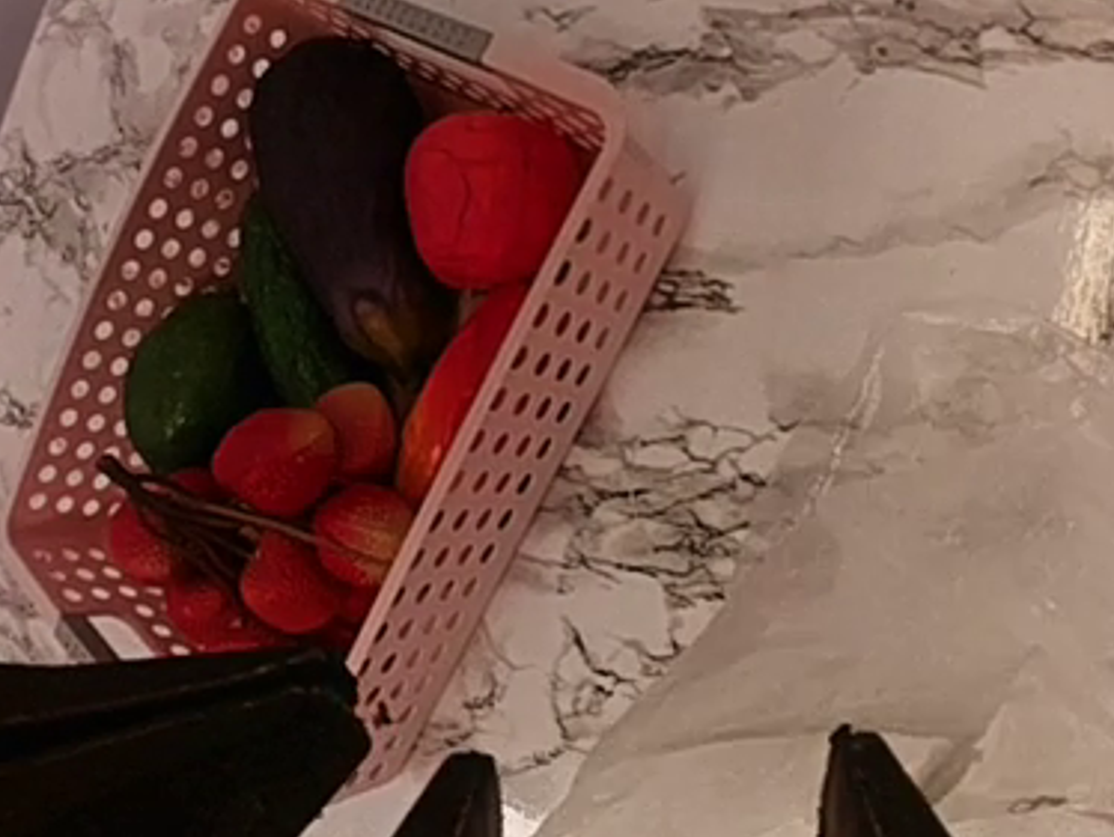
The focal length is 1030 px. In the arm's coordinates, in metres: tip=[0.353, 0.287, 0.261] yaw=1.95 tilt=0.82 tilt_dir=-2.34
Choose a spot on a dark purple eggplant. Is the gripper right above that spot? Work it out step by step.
Dark purple eggplant: at (335, 111)
Spot straight below the gripper: (954, 618)
Offset right in the picture ≈ -0.209 m
Offset up in the picture ≈ 0.192 m
Picture right, in the arm's axes = (cos(yaw), sin(yaw)) = (cos(1.95), sin(1.95)) = (-0.370, 0.929)
Picture up, in the arm's axes = (-sin(yaw), cos(yaw)) = (-0.929, -0.370)
Move = offset right × picture right + offset up × picture up = -0.209 × (-0.370, 0.929) + 0.192 × (-0.929, -0.370) = (-0.101, -0.265) m
Goal = tip + move = (0.353, 0.287) + (-0.101, -0.265) = (0.252, 0.022) m
Distance to move = √((-0.101)² + (-0.265)²) = 0.284 m
Lined up (within 0.02 m)? 0.284 ≥ 0.02, so no
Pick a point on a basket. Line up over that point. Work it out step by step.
Basket: at (174, 245)
Spot straight below the gripper: (954, 618)
Offset right in the picture ≈ -0.311 m
Offset up in the picture ≈ 0.155 m
Picture right, in the arm's axes = (cos(yaw), sin(yaw)) = (cos(1.95), sin(1.95)) = (-0.370, 0.929)
Picture up, in the arm's axes = (-sin(yaw), cos(yaw)) = (-0.929, -0.370)
Move = offset right × picture right + offset up × picture up = -0.311 × (-0.370, 0.929) + 0.155 × (-0.929, -0.370) = (-0.029, -0.346) m
Goal = tip + move = (0.353, 0.287) + (-0.029, -0.346) = (0.324, -0.059) m
Distance to move = √((-0.029)² + (-0.346)²) = 0.347 m
Lined up already (within 0.02 m)? 0.347 ≥ 0.02, so no
